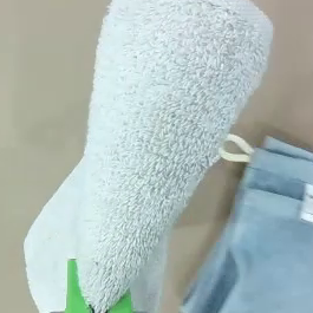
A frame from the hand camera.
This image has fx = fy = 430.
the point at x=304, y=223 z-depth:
347 mm.
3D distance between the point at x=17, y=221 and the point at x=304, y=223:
264 mm.
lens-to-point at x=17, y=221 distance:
394 mm.
